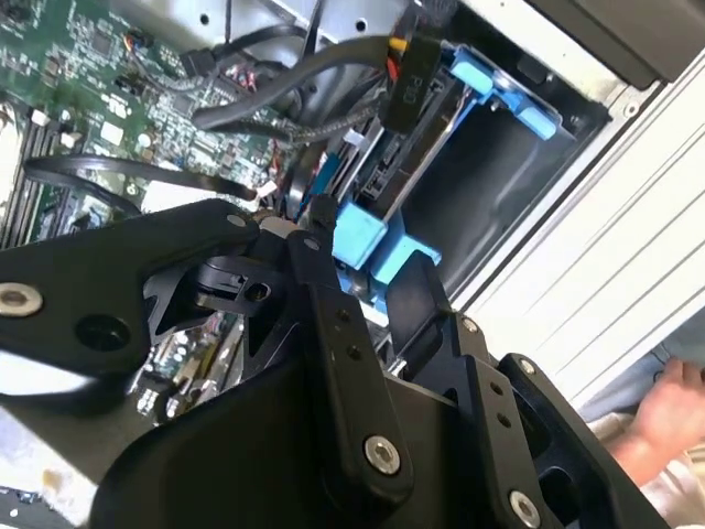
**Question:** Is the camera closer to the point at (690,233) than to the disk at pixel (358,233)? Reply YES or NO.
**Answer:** NO

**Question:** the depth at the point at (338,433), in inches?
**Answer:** 2.5 in

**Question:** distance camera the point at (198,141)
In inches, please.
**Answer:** 12.2 in

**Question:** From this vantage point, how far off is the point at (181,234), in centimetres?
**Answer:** 9.1 cm

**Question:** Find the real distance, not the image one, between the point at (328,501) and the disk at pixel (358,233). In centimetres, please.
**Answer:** 14.2 cm

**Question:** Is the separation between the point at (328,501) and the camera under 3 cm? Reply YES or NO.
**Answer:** NO

